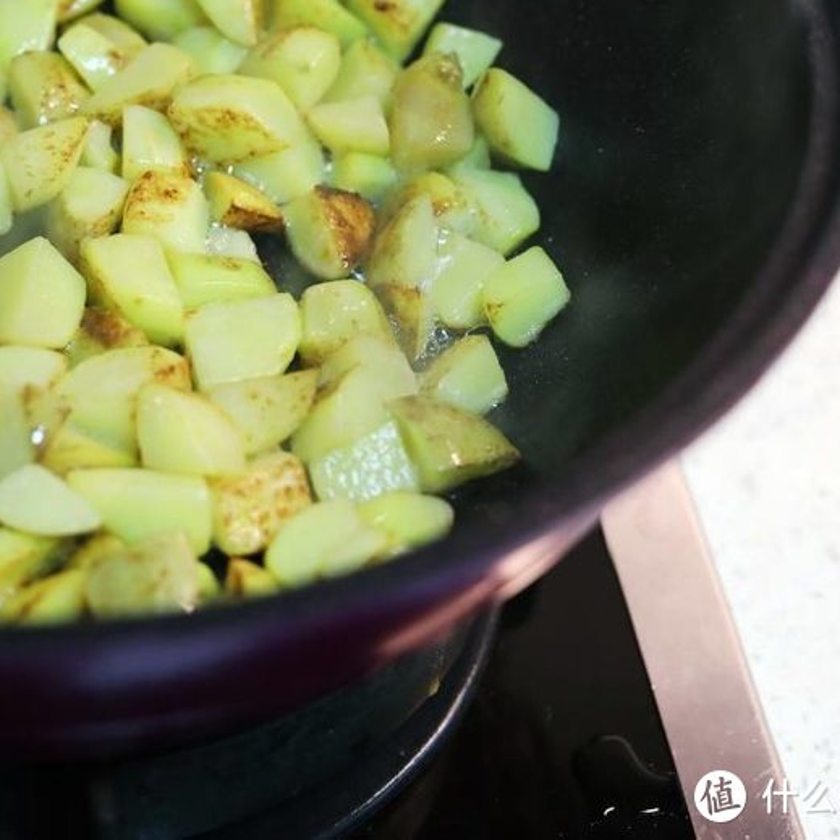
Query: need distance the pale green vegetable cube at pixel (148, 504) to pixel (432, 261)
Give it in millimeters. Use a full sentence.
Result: Between the pale green vegetable cube at pixel (148, 504) and pixel (432, 261), the distance is 93 millimeters.
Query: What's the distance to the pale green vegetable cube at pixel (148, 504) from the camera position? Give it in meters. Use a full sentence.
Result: The camera is separated from the pale green vegetable cube at pixel (148, 504) by 0.430 meters.
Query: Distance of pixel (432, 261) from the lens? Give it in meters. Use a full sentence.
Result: The depth of pixel (432, 261) is 0.488 meters.
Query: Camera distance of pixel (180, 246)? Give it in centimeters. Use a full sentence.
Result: Measured from the camera, pixel (180, 246) is 48.5 centimeters away.
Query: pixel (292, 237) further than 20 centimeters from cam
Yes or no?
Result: yes
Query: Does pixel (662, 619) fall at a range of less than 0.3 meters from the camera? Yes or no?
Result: no
